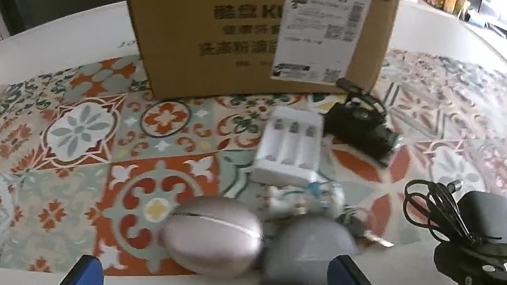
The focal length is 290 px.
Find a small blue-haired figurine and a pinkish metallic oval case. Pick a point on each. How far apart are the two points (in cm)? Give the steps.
Small blue-haired figurine: pixel (304, 195), depth ≈ 17.9 cm
Pinkish metallic oval case: pixel (214, 242), depth ≈ 16.0 cm
Difference in the image plane ≈ 6.4 cm
Depth difference = 17.9 - 16.0 = 1.9 cm
Distance = sqrt(difference in the image plane^2 + depth difference^2) = sqrt(6.4^2 + 1.9^2) = 6.7 cm
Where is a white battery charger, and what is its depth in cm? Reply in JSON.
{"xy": [290, 146], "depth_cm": 22.3}
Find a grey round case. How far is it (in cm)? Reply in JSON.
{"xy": [307, 258], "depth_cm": 14.8}
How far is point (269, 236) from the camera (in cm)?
18.2
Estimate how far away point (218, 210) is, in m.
0.17
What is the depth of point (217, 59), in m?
0.24
